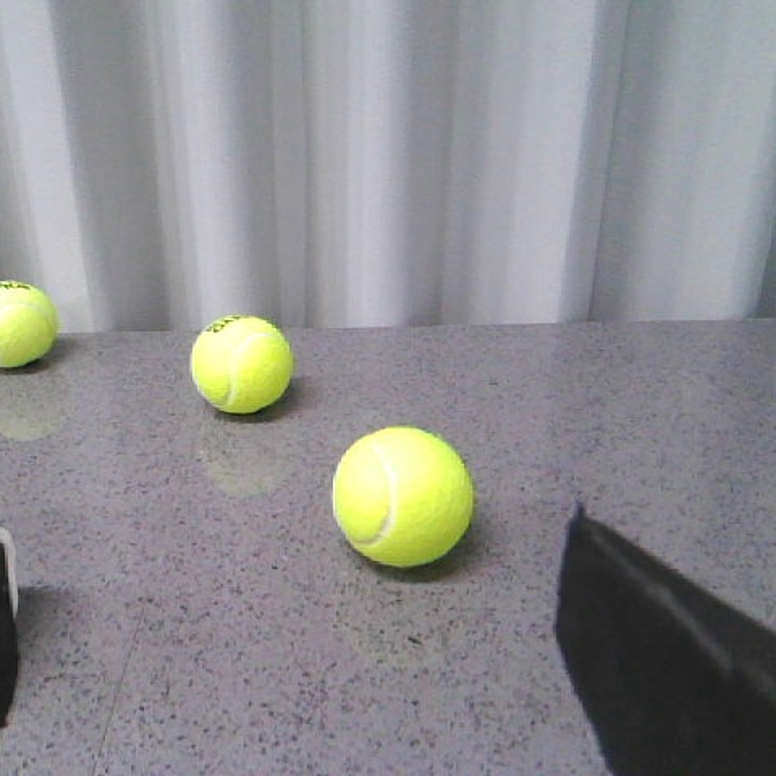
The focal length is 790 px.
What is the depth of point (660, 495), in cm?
44.3
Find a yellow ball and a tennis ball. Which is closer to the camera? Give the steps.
Yellow ball: pixel (403, 489), depth: about 36.4 cm
Tennis ball: pixel (241, 359), depth: about 51.4 cm
Comparison: 36.4 < 51.4
Answer: yellow ball
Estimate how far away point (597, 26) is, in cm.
57.9
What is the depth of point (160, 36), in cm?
61.6
